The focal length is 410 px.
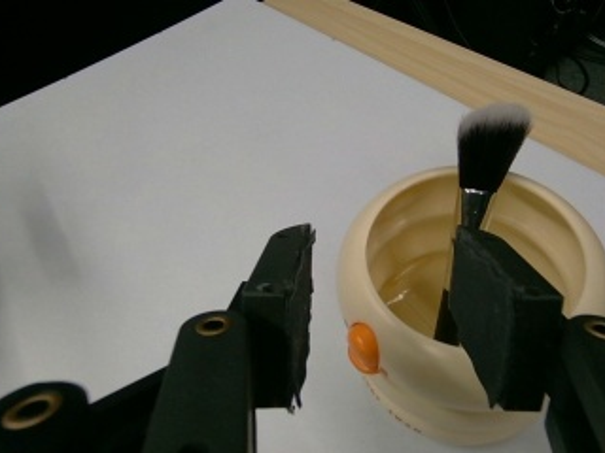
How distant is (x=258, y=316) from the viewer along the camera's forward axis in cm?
7.4

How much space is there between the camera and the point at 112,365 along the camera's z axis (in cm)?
26.3

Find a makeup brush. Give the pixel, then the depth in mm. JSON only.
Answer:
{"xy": [488, 159], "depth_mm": 149}

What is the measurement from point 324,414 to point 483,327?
0.518ft

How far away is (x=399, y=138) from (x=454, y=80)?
122mm

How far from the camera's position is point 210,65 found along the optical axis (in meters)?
0.459

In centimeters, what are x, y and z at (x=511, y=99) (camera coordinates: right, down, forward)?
(19.1, -11.7, 35.7)

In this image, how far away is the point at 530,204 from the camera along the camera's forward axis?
16.8 centimetres

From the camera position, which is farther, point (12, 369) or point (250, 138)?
point (250, 138)

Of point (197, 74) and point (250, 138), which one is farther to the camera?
point (197, 74)

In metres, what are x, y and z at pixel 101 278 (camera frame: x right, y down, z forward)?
(-0.143, 0.037, 0.307)

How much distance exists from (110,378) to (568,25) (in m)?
1.570

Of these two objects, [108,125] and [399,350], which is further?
[108,125]

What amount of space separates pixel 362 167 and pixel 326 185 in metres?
0.032

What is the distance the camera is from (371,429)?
0.204 m

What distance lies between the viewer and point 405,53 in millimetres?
436

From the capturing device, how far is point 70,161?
1.322 feet

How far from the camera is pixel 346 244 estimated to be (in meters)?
0.164
